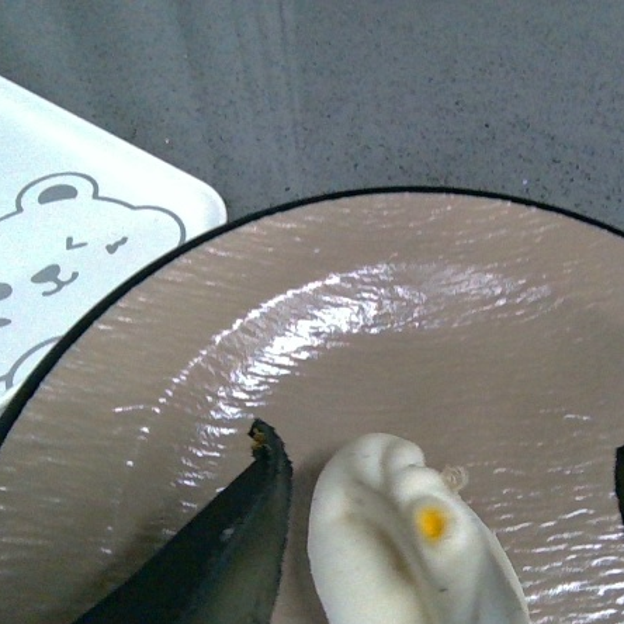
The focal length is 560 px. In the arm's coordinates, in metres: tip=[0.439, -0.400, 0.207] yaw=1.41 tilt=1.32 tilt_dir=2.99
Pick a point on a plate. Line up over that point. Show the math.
Plate: pixel (488, 329)
Spot straight below the gripper: (440, 526)
Offset right in the image: about 0.021 m
Offset up in the image: about 0.081 m
Image right, in the arm's axes = (cos(yaw), sin(yaw)) = (cos(1.41), sin(1.41)) = (0.160, 0.987)
Image up, in the arm's axes = (-sin(yaw), cos(yaw)) = (-0.987, 0.160)
Move = offset right * image right + offset up * image up = 0.021 * (0.160, 0.987) + 0.081 * (-0.987, 0.160) = (-0.077, 0.034) m
Goal = tip + move = (0.439, -0.400) + (-0.077, 0.034) = (0.362, -0.366) m
Distance to move = sqrt((-0.077)^2 + 0.034^2) = 0.084 m
Lined up before the move (within 0.02 m)? 0.084 >= 0.02, so no
